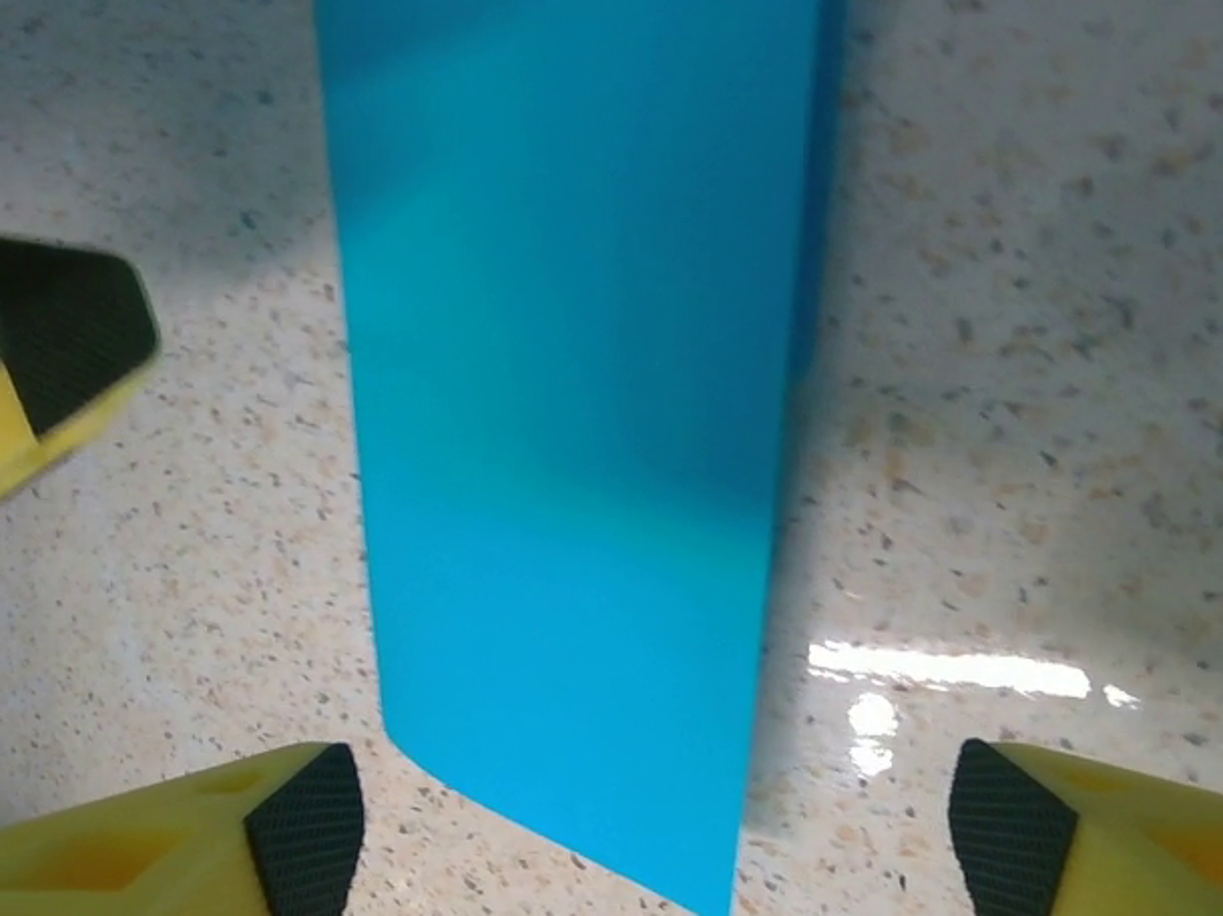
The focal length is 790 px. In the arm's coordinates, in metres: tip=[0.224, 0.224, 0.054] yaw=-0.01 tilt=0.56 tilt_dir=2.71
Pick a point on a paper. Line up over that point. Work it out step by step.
Paper: pixel (573, 444)
Going straight down, the gripper lands at: (794, 636)
Gap right in the image: about -0.041 m
Gap up in the image: about 0.030 m
Image right, in the arm's axes = (cos(yaw), sin(yaw)) = (cos(-0.01), sin(-0.01)) = (1.000, -0.010)
Image up, in the arm's axes = (-sin(yaw), cos(yaw)) = (0.010, 1.000)
Move = gap right * image right + gap up * image up = -0.041 * (1.000, -0.010) + 0.030 * (0.010, 1.000) = (-0.041, 0.030) m
Target = tip + move = (0.224, 0.224) + (-0.041, 0.030) = (0.183, 0.254) m
Distance to move = sqrt((-0.041)^2 + 0.030^2) = 0.051 m
Lined up before moving (within 0.02 m)? 0.051 >= 0.02, so no
